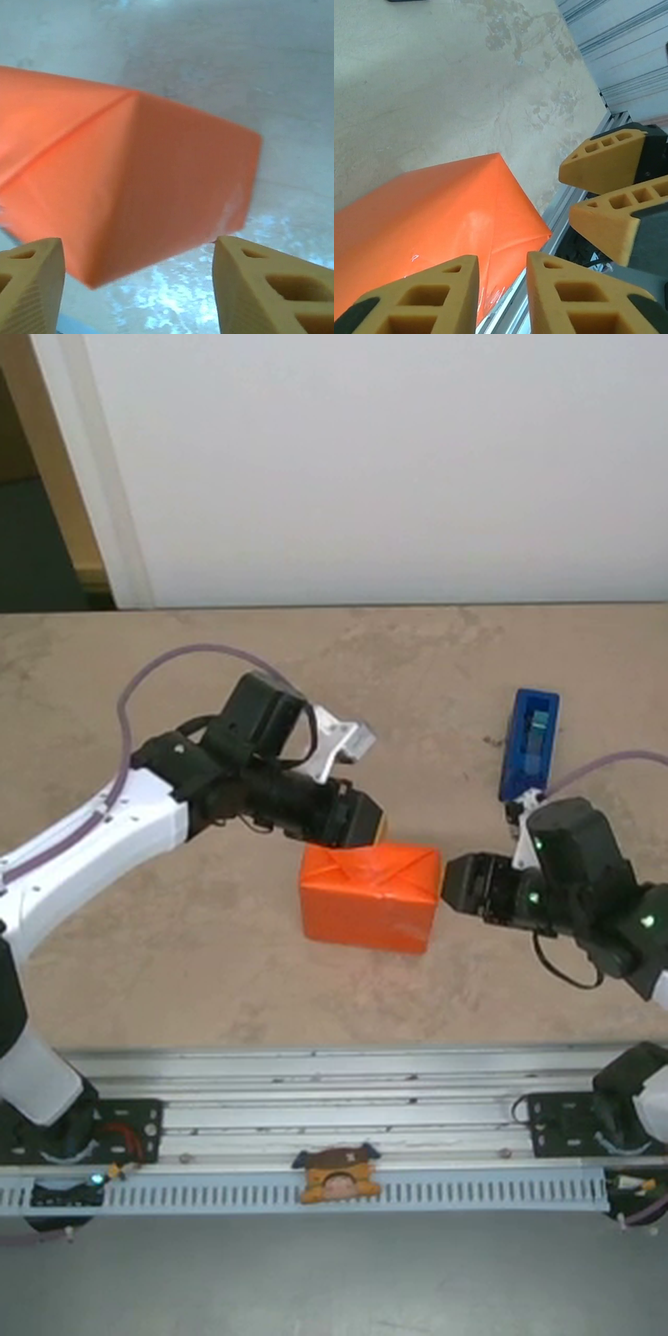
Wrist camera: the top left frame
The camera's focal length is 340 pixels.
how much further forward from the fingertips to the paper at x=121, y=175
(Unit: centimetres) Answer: 3.1 cm.
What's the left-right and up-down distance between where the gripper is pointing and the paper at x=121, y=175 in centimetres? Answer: Left by 0.7 cm, then up by 0.5 cm.
